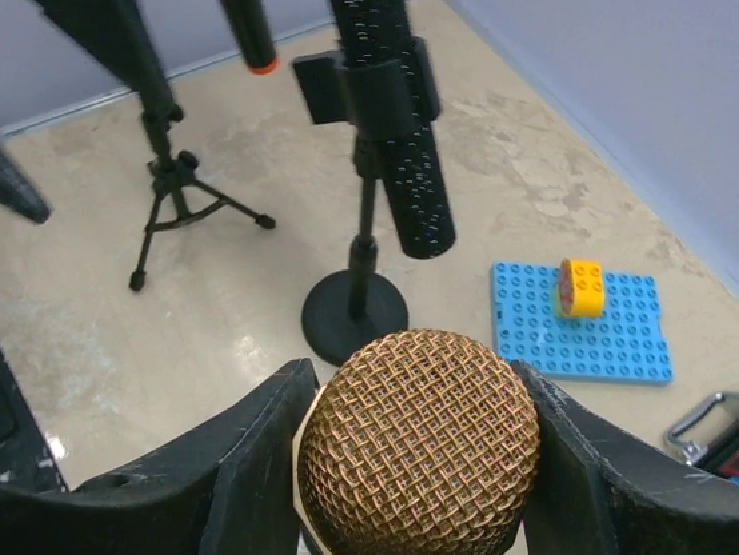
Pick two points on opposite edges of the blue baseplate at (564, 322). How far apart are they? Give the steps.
Actual span ≈ 18.7 cm
Edges: (494, 317), (660, 330)
Span in pixels = √((660 − 494)² + (330 − 317)²) = 167 px
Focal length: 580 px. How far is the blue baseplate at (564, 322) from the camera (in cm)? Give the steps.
Depth = focal length × actual span / span in pixels = 580 × 18.7 / 167 = 64.9 cm
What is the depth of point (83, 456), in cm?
50.8
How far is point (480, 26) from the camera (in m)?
0.857
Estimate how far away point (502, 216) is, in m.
0.697
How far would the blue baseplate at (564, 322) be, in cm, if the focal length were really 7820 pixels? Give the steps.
Depth = focal length × actual span / span in pixels = 7820 × 18.7 / 167 = 875.7 cm
